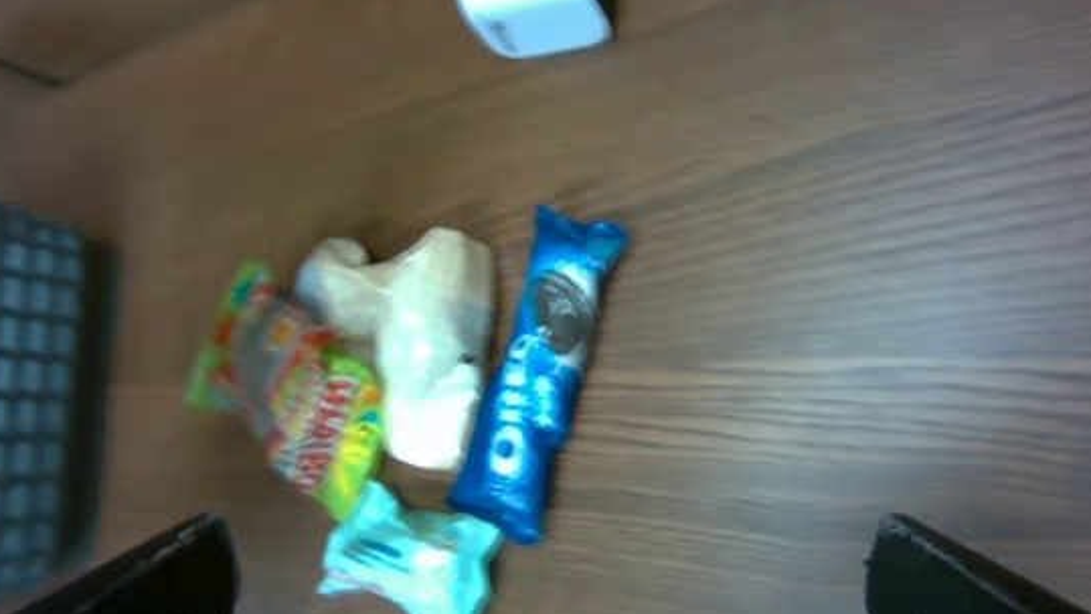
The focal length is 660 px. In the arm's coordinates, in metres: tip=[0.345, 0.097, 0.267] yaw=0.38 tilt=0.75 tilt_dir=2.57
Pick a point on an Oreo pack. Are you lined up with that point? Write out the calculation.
Oreo pack: at (545, 369)
Spot straight below the gripper: (808, 451)
Offset right in the picture ≈ -0.137 m
Offset up in the picture ≈ 0.044 m
Picture right, in the arm's axes = (cos(yaw), sin(yaw)) = (cos(0.38), sin(0.38)) = (0.929, 0.371)
Picture up, in the arm's axes = (-sin(yaw), cos(yaw)) = (-0.371, 0.929)
Move = offset right × picture right + offset up × picture up = -0.137 × (0.929, 0.371) + 0.044 × (-0.371, 0.929) = (-0.144, -0.010) m
New position = tip + move = (0.345, 0.097) + (-0.144, -0.010) = (0.201, 0.087) m
Length of the move = √((-0.144)² + (-0.010)²) = 0.144 m
Lined up (within 0.02 m)? 0.144 ≥ 0.02, so no
